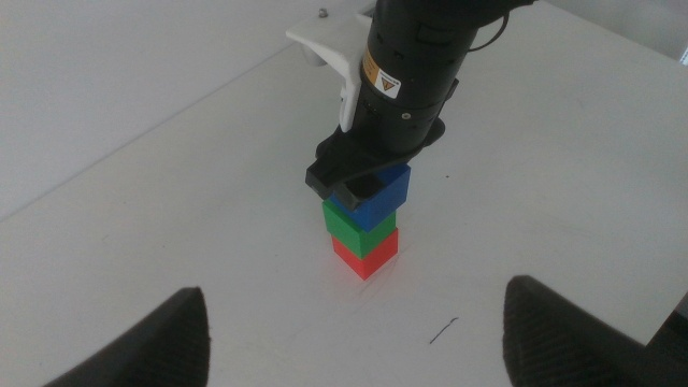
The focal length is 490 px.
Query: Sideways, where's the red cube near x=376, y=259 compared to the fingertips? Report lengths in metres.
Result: right: 0.03
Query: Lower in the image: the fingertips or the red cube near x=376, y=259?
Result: the fingertips
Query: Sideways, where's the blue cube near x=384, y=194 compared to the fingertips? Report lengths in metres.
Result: right: 0.03
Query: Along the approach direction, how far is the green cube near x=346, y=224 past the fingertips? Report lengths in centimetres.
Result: 30
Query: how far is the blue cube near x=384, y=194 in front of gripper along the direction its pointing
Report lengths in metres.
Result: 0.28
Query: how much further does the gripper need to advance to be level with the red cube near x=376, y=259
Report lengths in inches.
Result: 14
